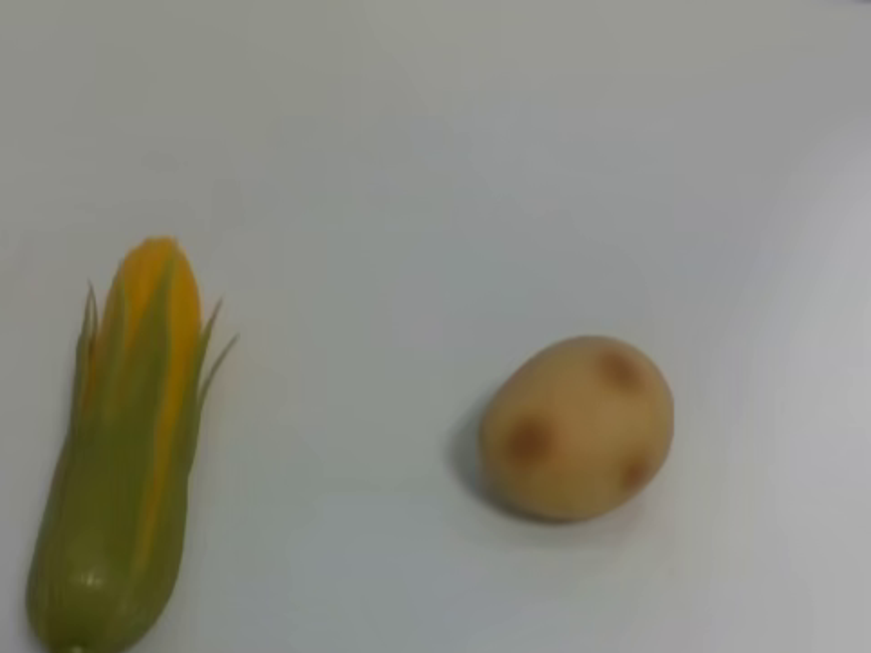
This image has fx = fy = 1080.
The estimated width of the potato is 3.0 inches.
